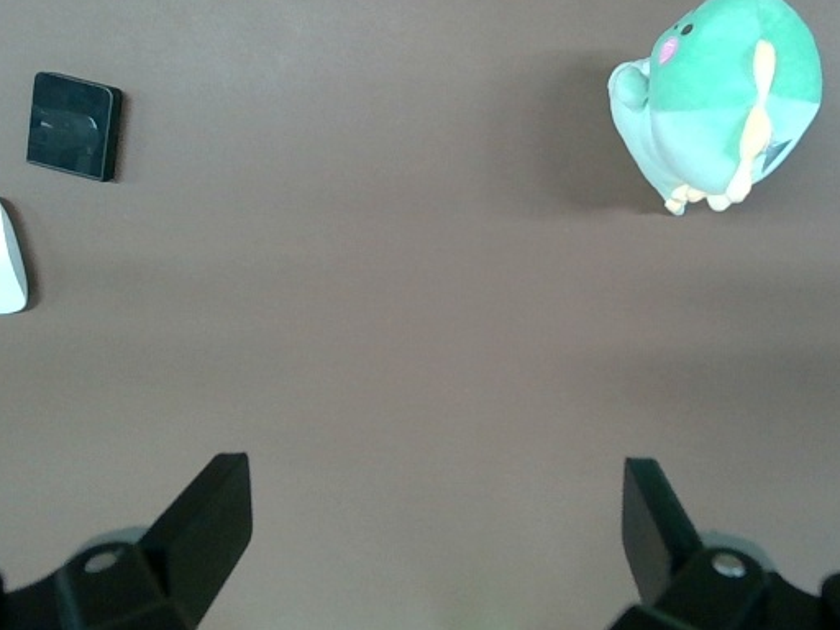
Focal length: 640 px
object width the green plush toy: 0.108 m
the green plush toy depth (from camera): 0.372 m
